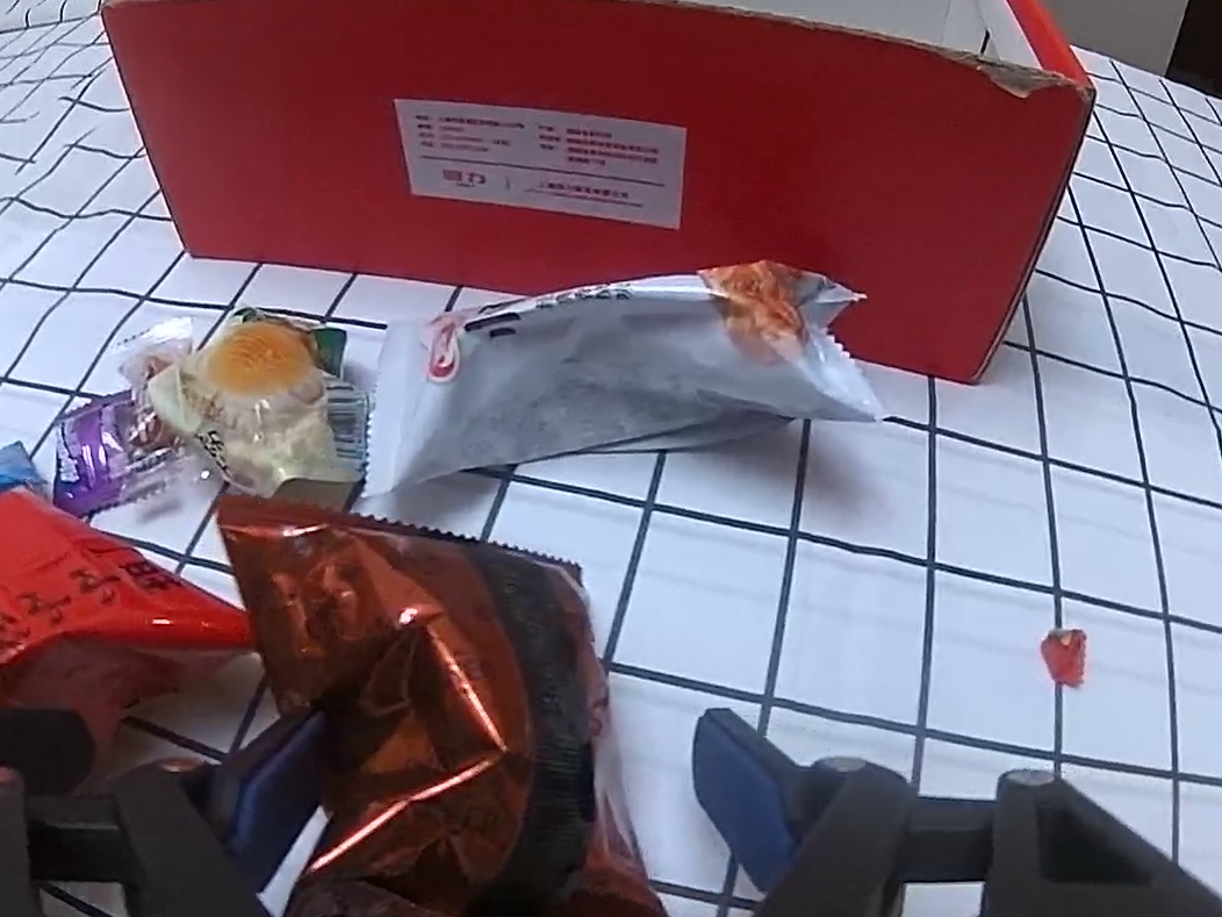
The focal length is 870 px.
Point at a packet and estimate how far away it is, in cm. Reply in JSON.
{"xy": [582, 369], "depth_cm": 20.6}
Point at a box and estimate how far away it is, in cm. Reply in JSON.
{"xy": [524, 64], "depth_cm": 19.2}
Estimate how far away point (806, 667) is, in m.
0.19
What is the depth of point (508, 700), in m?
0.12
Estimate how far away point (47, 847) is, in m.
0.08
